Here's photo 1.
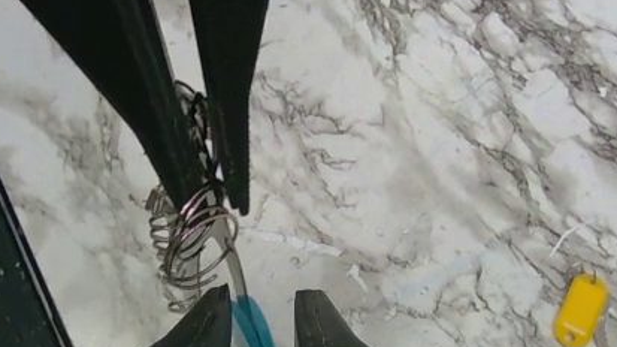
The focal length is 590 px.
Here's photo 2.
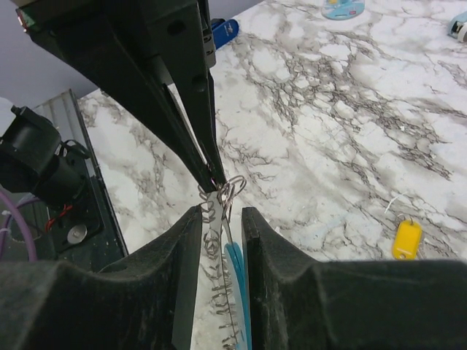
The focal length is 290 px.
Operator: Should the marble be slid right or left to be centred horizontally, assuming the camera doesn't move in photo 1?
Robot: left
